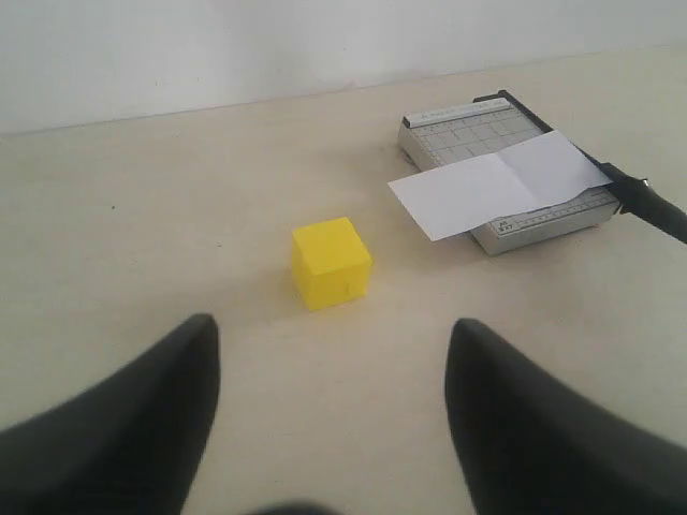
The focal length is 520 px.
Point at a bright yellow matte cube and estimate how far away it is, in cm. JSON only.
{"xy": [330, 256], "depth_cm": 48.7}
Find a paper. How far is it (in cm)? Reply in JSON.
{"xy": [540, 172], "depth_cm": 63.8}
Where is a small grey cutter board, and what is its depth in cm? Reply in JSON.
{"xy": [442, 136], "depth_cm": 67.2}
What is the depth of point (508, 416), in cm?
8.7
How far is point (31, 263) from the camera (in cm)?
52.6
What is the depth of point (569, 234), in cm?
62.3
